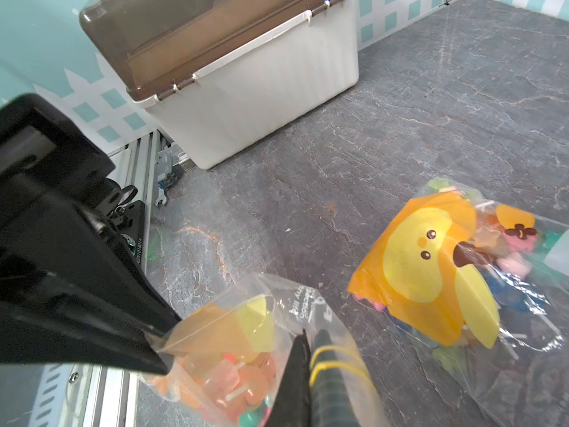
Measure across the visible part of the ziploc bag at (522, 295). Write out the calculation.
Physical span ≈ 15.8 cm
Edge pixels: (495, 419), (540, 216)
Span in the image = √((540 − 495)² + (419 − 216)²) = 208 px
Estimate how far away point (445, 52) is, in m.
0.42
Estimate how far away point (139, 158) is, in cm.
50.1
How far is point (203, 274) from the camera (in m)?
0.31
